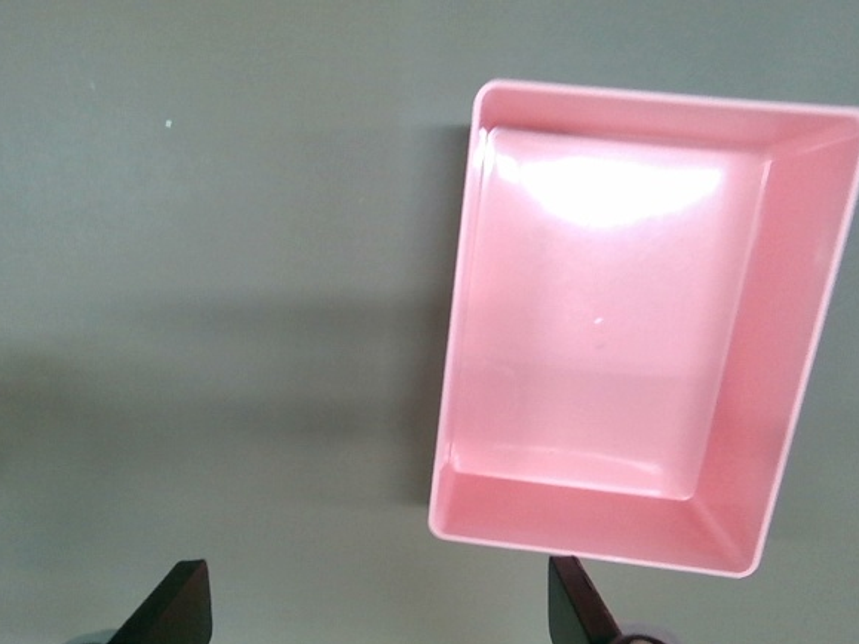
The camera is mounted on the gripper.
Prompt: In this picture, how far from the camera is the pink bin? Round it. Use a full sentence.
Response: The range from the camera to the pink bin is 46 cm.

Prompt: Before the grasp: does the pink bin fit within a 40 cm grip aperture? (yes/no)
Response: Yes.

